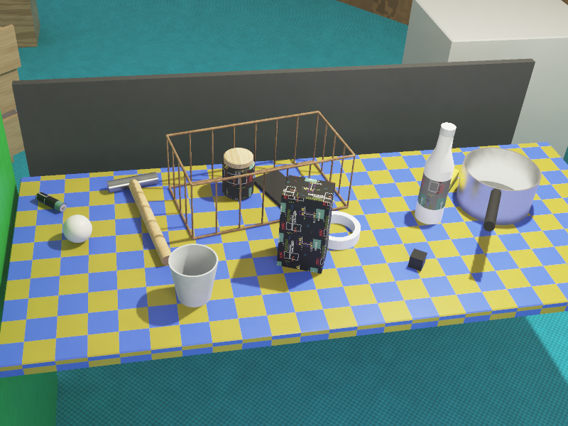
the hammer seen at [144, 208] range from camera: 1.52 metres
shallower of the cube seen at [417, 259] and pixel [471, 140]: the cube seen at [417, 259]
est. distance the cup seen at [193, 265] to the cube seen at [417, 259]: 0.45 metres
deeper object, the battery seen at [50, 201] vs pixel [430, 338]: pixel [430, 338]
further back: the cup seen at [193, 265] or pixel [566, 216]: pixel [566, 216]
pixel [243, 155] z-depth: 1.57 metres
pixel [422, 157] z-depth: 1.78 metres
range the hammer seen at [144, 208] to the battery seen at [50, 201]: 0.20 metres
